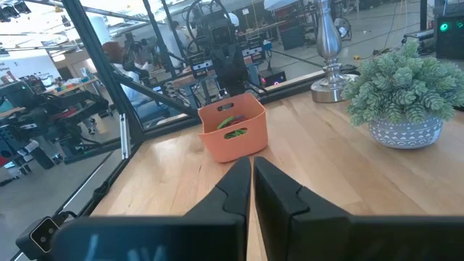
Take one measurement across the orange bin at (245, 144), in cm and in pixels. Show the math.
Physical size: about 13.0 cm
Edges: (201, 139), (265, 117)
Apparent size = sqrt((265 - 201)^2 + (139 - 117)^2) = 68 px
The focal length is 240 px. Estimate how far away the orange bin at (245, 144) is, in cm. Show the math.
Depth = focal length * physical size / apparent size = 240 * 13.0 / 68 = 45.9 cm
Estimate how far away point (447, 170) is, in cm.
30.1
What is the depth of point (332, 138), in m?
0.450
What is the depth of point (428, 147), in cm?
34.9
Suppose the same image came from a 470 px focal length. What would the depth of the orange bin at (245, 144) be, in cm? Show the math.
Depth = focal length * physical size / apparent size = 470 * 13.0 / 68 = 89.9 cm
